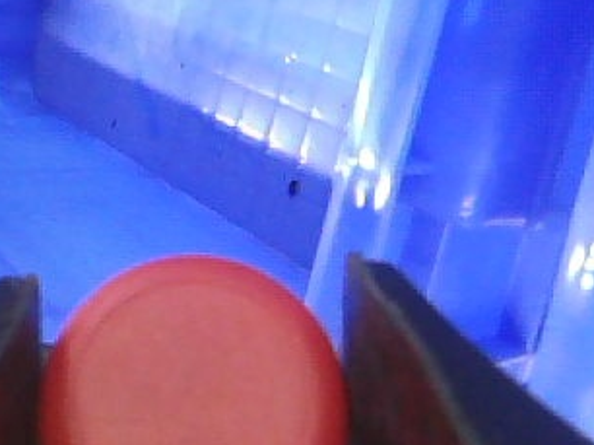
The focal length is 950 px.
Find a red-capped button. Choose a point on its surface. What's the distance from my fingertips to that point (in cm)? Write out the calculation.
Where the fingertips would meet: pixel (194, 341), depth ≈ 11.7 cm
Red-capped button: pixel (195, 405), depth ≈ 10.2 cm
Forward = object depth - fingertip depth = 10.2 - 11.7 = -1.5 cm
Right of the fingertips ≈ 0.0 cm
Down from the fingertips ≈ 0.3 cm
Straight-line distance = √(forward² + right² + down²) = √((-1.5)² + 0.0² + 0.3²) = 1.5 cm
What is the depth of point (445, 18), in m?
0.20
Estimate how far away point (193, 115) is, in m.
0.47
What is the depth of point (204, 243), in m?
0.41
